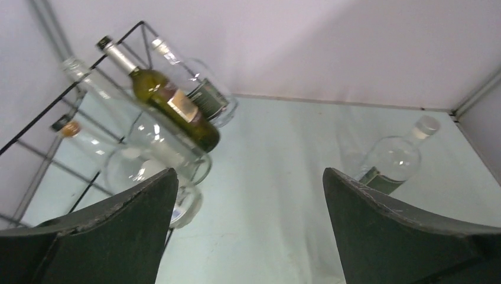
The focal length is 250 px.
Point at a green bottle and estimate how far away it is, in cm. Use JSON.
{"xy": [155, 91], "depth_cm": 47.6}
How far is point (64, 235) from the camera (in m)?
0.06
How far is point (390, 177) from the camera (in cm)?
49.6
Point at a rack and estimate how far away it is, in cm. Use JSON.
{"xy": [141, 26], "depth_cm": 54.8}
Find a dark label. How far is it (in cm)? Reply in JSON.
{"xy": [385, 184], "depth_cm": 51.3}
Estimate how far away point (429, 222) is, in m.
0.07
